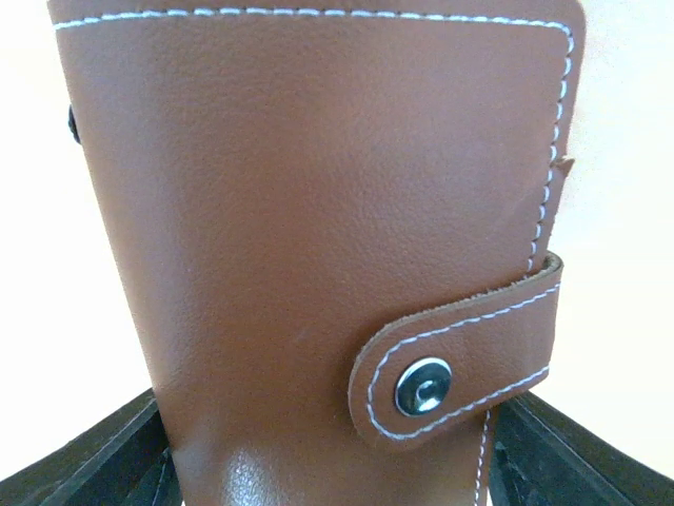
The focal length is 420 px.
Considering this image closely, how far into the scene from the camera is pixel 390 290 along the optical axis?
2.40 inches

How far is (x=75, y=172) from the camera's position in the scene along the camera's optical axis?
0.409ft

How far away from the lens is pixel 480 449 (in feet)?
0.265

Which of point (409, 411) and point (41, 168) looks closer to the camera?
point (409, 411)

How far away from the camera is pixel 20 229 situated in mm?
132

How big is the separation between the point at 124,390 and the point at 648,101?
0.184 m

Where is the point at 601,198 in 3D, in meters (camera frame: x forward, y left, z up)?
(0.113, -0.074, 0.014)

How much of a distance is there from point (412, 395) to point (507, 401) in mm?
24

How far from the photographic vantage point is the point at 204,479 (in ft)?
0.232

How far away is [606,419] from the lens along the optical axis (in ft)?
0.449

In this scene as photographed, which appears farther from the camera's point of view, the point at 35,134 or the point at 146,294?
the point at 35,134

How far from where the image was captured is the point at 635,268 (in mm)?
119

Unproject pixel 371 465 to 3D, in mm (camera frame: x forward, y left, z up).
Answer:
(71, -6, -37)

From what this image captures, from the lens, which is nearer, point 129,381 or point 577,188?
point 577,188

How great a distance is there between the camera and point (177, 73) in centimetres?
5.0

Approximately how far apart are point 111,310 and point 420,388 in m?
0.116

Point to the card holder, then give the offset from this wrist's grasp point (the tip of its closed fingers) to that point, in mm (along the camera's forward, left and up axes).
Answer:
[316,211], offset (-40, 3, 39)

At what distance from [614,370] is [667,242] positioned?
4.3 cm
